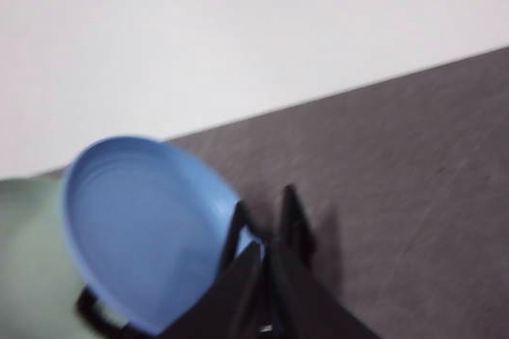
the blue plate @ (x=148, y=210) offset from gripper (L/R)	left: 104 mm
the green plate @ (x=17, y=282) offset from gripper (L/R)	left: 226 mm
the green plate @ (x=17, y=282) vertical alignment error from the gripper axis, hand camera	down: 183 mm
the blue plate @ (x=148, y=210) camera distance	388 mm
TCP approach distance the green plate @ (x=17, y=282)	223 mm
